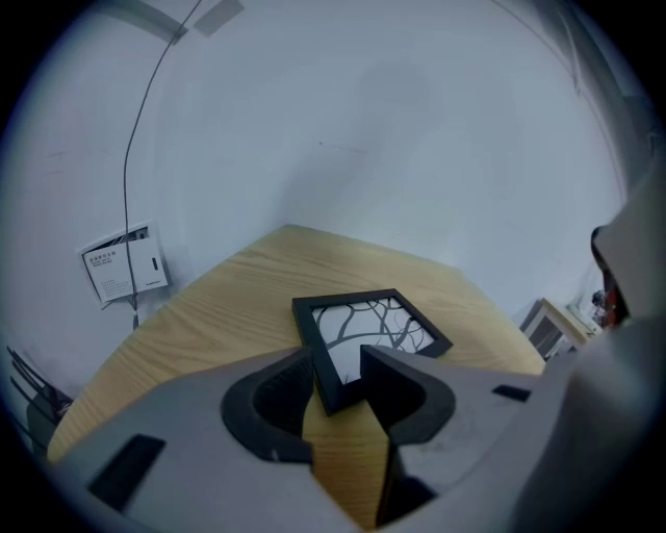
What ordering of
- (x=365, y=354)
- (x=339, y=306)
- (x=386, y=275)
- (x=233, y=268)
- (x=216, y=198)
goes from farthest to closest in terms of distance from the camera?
(x=216, y=198)
(x=386, y=275)
(x=233, y=268)
(x=339, y=306)
(x=365, y=354)

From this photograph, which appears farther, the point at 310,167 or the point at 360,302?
the point at 310,167

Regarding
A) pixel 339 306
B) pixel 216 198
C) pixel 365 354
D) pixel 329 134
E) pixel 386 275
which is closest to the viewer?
pixel 365 354

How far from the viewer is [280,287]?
199 millimetres

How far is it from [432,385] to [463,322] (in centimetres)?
24.6

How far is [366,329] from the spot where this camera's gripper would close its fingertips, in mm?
53

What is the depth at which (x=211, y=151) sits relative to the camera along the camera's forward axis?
1.201 ft

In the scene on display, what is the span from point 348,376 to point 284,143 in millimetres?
517

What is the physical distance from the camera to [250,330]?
5.23 inches

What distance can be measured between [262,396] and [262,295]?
0.143m

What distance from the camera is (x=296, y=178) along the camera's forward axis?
40.1 cm

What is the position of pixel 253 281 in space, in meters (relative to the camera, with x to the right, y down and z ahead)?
(-0.108, 0.021, 0.195)

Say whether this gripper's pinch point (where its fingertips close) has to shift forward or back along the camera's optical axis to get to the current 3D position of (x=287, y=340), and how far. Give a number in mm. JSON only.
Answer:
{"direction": "forward", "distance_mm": 24}

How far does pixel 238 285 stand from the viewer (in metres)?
0.181

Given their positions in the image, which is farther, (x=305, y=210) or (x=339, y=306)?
(x=305, y=210)

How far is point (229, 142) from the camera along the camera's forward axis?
355 mm

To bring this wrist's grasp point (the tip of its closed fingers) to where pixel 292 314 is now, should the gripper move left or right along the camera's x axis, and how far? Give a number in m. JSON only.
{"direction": "left", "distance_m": 0.053}

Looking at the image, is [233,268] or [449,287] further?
[449,287]

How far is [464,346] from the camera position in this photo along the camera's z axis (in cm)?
16.4

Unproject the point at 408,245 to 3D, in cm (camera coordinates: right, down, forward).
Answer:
(22.7, -6.4, 45.5)

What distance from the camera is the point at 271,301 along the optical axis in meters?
0.173

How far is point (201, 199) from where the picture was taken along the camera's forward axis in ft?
1.434

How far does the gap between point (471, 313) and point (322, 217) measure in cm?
43.3

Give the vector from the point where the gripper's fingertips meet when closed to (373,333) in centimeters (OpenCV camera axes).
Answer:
(3.2, 1.6, 4.2)

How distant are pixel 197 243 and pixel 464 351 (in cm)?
83.9

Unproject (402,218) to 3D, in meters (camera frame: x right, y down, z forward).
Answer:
(0.195, -0.139, 0.422)

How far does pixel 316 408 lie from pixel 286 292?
135 mm
